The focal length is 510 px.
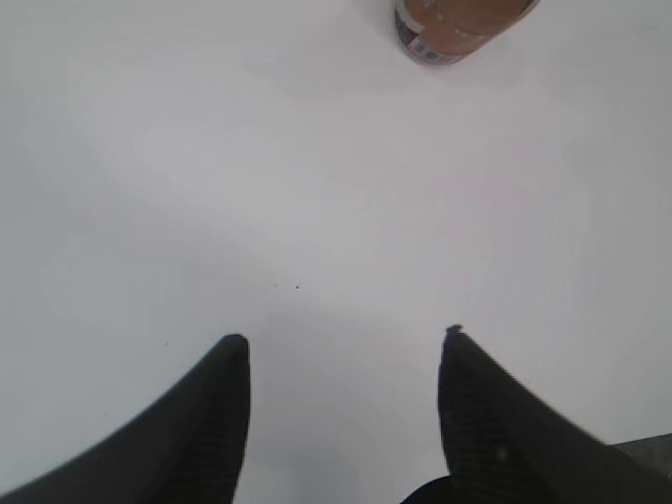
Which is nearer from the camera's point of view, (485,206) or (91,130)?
(91,130)

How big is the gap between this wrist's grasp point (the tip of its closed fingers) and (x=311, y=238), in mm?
186

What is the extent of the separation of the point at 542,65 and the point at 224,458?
0.319 meters

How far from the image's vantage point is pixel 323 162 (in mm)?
304

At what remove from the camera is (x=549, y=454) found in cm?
7.2

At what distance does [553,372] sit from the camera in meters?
0.342

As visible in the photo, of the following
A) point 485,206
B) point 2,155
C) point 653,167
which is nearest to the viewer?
point 2,155

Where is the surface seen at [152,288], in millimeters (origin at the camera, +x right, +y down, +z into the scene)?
(-101, 29, 285)

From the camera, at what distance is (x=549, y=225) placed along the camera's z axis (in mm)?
338

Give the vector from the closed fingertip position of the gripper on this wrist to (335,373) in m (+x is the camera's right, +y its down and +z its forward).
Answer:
(-0.003, 0.051, 0.188)

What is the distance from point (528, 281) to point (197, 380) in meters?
0.284

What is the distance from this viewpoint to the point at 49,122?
27.1 cm

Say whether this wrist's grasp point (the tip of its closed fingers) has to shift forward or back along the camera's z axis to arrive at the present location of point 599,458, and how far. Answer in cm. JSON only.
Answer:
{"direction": "back", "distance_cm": 4.9}

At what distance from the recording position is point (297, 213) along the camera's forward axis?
30.1cm

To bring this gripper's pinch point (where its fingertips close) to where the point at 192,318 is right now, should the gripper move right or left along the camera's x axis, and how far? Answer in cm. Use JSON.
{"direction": "left", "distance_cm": 8.3}

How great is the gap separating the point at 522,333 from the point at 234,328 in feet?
0.601

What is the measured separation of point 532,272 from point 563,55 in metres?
0.142

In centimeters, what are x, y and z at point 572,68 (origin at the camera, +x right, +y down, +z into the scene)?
(15.4, -10.8, 33.8)

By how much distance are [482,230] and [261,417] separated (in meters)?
0.176

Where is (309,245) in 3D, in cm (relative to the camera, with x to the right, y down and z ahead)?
(-1.6, 0.6, 30.3)

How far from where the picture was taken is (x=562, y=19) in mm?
335

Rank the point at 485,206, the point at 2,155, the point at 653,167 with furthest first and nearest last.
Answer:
the point at 653,167 → the point at 485,206 → the point at 2,155

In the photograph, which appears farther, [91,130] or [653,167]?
[653,167]

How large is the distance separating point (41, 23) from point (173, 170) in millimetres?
98

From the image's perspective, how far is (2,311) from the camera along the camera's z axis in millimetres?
269

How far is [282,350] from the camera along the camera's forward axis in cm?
30.2
